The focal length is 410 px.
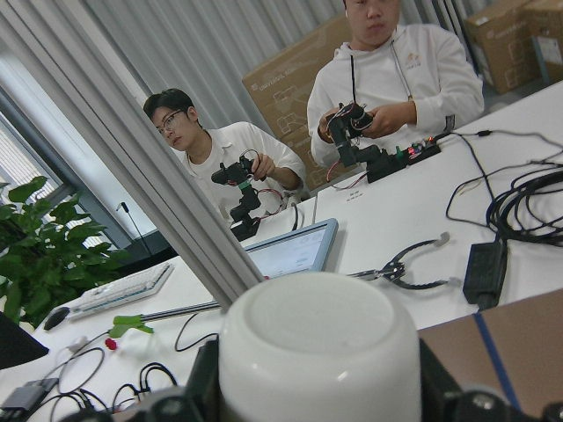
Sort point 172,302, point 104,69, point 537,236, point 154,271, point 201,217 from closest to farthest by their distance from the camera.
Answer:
point 104,69
point 201,217
point 537,236
point 172,302
point 154,271

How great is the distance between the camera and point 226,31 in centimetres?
307.6

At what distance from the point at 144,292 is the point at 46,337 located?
47.4cm

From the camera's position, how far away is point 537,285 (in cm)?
57.9

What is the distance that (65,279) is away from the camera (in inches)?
106.29

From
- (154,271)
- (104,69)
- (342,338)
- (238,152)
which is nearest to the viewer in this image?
(342,338)

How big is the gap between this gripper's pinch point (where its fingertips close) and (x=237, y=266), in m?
0.32

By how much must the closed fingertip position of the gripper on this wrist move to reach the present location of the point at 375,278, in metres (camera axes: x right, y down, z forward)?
(0.155, 0.065, 0.585)

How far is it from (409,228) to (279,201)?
2.158 ft

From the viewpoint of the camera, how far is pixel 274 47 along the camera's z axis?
310.0cm

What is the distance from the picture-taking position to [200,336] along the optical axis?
3.027 feet

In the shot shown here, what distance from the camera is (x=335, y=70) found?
1.42 metres

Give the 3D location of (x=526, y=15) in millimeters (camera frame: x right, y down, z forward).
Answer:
(1417, -1142, 2368)

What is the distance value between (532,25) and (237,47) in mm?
1965

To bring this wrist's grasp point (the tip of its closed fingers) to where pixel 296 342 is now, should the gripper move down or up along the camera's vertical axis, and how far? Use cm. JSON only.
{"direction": "up", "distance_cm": 2.1}

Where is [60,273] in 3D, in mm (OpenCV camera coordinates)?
(-1477, 417, 2706)

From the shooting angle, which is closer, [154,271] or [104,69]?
[104,69]

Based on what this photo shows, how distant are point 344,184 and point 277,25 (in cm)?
227.2

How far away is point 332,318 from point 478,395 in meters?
0.04

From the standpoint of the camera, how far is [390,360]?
0.363 feet

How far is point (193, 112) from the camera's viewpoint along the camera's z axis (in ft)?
5.04

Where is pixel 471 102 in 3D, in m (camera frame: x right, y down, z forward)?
(0.583, -0.338, 1.269)

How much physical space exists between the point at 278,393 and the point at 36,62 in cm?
40.4

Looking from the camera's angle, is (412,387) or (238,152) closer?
(412,387)

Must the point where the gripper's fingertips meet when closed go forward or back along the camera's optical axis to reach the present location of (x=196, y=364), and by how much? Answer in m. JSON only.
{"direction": "back", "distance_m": 0.026}

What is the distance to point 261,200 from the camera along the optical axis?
4.581ft

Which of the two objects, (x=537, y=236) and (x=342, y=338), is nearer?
(x=342, y=338)
